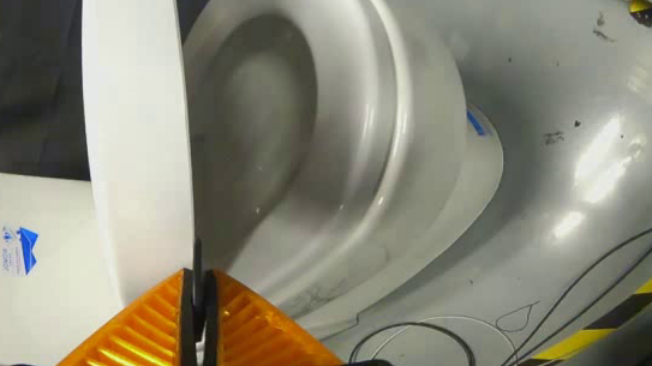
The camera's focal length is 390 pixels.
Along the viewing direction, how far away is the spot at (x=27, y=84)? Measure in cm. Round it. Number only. 78
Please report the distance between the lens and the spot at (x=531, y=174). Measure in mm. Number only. 501
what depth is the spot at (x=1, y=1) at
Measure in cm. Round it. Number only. 61
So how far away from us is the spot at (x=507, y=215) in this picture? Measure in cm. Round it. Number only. 52
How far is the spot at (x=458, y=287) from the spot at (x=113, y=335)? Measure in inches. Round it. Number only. 22
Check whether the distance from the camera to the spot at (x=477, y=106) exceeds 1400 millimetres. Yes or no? no
